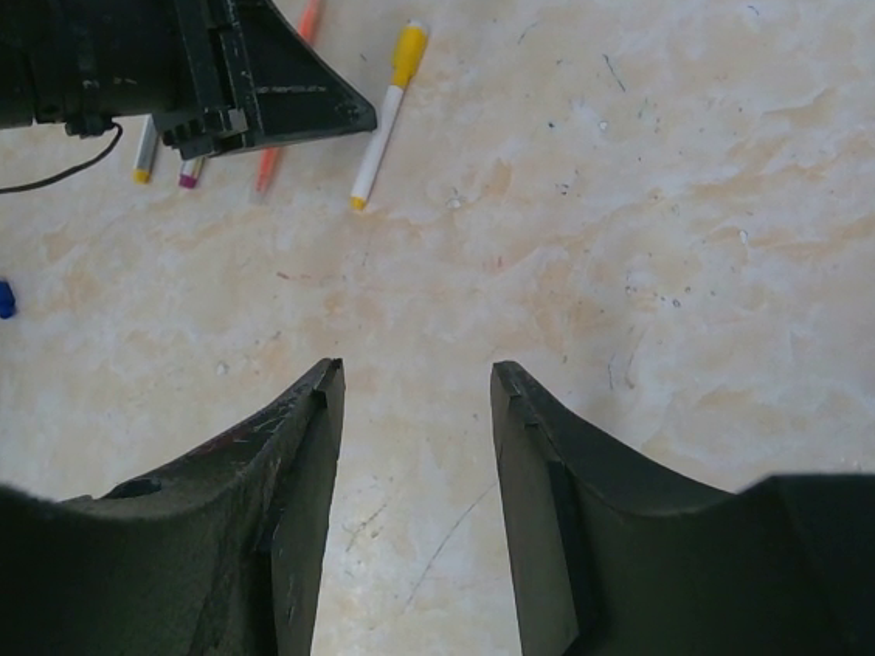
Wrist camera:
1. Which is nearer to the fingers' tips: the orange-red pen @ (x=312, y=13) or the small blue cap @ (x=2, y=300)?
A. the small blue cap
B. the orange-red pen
B.
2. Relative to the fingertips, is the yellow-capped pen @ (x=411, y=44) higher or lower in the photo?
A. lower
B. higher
B.
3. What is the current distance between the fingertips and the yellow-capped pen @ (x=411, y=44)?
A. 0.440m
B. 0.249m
B.
